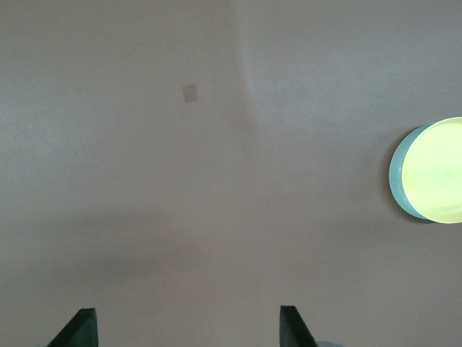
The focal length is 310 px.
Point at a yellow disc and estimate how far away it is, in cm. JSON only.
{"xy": [433, 169], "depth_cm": 54.8}
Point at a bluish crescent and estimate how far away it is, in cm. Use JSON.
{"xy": [396, 174], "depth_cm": 55.3}
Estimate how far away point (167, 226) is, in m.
0.587
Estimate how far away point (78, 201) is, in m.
0.581
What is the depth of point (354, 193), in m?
0.576
